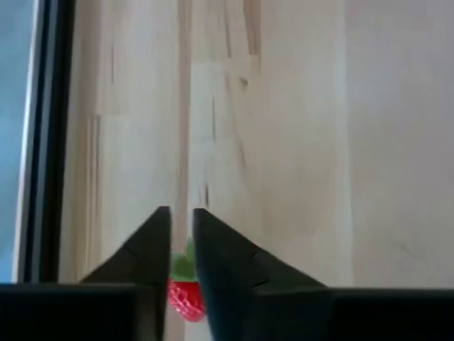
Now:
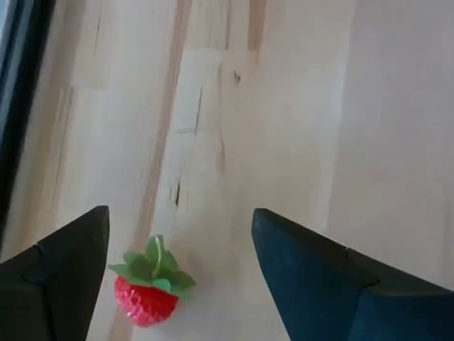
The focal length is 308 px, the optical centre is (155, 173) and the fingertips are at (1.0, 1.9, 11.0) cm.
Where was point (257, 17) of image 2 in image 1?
[253, 23]
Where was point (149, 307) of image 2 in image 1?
[195, 301]
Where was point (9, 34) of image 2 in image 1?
[39, 68]
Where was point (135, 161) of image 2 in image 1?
[163, 172]
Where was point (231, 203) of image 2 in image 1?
[256, 201]
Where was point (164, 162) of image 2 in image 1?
[190, 170]
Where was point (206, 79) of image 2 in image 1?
[215, 89]
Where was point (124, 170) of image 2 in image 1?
[155, 182]
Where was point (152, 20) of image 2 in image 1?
[158, 42]
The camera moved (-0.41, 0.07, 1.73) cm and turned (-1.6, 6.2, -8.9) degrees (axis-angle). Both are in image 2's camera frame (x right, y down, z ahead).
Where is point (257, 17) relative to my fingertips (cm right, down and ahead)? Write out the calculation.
Same point in image 1: (253, 23)
Lens distortion: small
Without the rotation = (253, 23) rotated by (1.6, -6.2, 8.9) degrees = (241, 31)
Parallax in x = 241 - 257 = -16 px
Pixels from centre = 241 - 155 = 86 px
Depth = (focal length * move right - pixels from centre * move ahead) / parallax = (308 * (-0.41) - 86 * 1.73) / (-16) = (-126.28 - 148.78) / (-16) = -275.06 / (-16) = 17.2 cm
Right of the camera = (x - centre x) * depth / focal length = (257 - 155) * 17.2 / 308 = 5.7 cm
Down from the camera = (y - centre y) * depth / focal length = (17 - 173) * 17.2 / 308 = -8.7 cm
Offset = (right, down, depth) - fingertips = (5.7, -8.7, 17.2) - (1.0, 1.9, 11.0) = (4.7, -10.6, 6.2) cm
Between the fingers? no
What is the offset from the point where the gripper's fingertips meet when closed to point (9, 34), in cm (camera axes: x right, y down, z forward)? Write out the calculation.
Same point in image 1: (39, 68)
Lens distortion: too large to triangulate
Estimated depth ~ 19.5 cm
Right of the camera = (x - centre x) * depth / focal length = (9 - 155) * 19.5 / 308 = -9.2 cm
Down from the camera = (y - centre y) * depth / focal length = (34 - 173) * 19.5 / 308 = -8.8 cm
Offset = (right, down, depth) - fingertips = (-9.2, -8.8, 19.5) - (1.0, 1.9, 11.0) = (-10.2, -10.7, 8.5) cm
Between the fingers? no
